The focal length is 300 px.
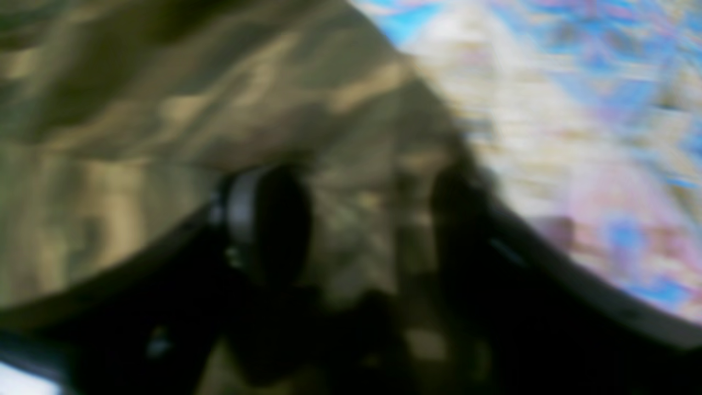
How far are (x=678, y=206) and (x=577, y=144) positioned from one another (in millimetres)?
45

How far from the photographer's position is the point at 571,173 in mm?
112

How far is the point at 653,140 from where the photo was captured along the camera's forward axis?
0.11 metres

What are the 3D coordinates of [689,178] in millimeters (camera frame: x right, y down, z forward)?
(128, -7, 111)

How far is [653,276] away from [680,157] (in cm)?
4.6

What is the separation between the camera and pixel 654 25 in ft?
0.37

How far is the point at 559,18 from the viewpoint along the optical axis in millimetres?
112

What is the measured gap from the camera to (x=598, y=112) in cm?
11.2

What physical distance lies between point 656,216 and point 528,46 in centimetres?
8.0

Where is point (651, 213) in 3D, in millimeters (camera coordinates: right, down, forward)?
(112, 6, 111)

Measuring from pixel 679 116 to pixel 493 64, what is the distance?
7.4 centimetres

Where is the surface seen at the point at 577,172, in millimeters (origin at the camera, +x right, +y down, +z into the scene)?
(84, -10, 112)

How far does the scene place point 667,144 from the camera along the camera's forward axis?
112 millimetres

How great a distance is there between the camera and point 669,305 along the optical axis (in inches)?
4.32

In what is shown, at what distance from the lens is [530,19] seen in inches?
4.43

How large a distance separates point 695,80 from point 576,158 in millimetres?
56

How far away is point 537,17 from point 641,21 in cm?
4.0

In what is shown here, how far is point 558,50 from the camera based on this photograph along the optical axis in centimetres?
11.2
